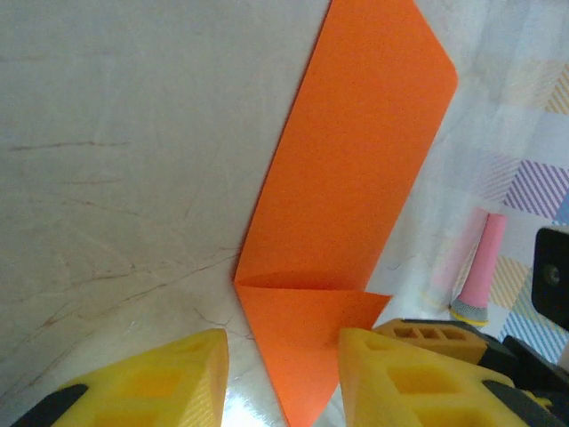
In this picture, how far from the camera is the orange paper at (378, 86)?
Approximately 11.9 cm.

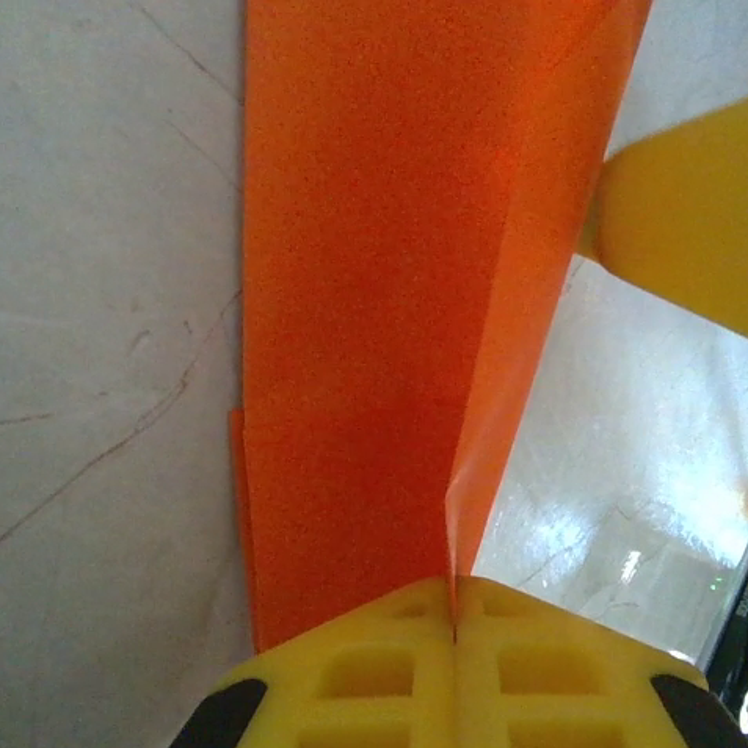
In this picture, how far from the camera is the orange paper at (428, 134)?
Approximately 9.6 cm.

